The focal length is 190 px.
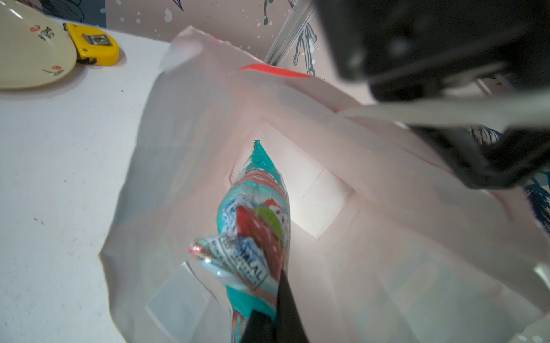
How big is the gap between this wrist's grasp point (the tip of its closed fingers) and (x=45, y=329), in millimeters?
231

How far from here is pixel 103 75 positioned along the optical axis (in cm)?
30.6

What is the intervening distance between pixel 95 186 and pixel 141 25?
39.0 cm

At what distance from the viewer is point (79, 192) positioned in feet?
0.74

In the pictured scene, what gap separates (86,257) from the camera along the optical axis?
204 mm

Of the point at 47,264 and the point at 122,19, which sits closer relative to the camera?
the point at 47,264

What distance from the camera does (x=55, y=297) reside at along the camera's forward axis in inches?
7.14

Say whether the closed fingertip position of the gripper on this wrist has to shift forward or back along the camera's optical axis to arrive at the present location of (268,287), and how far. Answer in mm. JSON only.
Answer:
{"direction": "back", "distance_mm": 22}

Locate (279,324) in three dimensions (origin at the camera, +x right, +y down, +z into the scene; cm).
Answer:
(0.2, 4.8, 6.3)

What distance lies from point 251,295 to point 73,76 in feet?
1.29

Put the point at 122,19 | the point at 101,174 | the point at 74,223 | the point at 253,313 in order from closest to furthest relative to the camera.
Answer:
1. the point at 253,313
2. the point at 74,223
3. the point at 101,174
4. the point at 122,19

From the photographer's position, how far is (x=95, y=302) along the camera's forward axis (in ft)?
0.64

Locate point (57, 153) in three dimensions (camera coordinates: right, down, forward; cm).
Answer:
(-26.0, -1.7, 23.1)

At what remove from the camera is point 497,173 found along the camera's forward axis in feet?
0.25

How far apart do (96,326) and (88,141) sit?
0.20 metres

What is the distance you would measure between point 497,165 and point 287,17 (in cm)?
67.6

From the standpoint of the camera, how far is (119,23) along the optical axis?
1.360ft

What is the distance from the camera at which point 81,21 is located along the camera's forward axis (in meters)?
0.38

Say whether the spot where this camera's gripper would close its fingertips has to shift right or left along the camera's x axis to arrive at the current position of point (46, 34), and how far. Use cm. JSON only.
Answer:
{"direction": "left", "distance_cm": 32.6}

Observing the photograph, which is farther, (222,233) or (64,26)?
(64,26)

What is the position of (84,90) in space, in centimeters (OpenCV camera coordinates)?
(-27.7, -10.7, 28.0)

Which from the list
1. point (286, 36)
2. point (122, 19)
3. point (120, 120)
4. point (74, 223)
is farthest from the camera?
point (286, 36)

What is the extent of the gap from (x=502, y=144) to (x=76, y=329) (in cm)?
32.8

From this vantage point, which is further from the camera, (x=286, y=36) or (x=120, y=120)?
(x=286, y=36)

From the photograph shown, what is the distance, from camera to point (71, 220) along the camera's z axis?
0.21 meters

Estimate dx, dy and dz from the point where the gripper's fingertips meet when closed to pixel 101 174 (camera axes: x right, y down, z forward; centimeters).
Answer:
(-21.8, -4.4, 15.0)

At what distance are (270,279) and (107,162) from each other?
0.941 feet
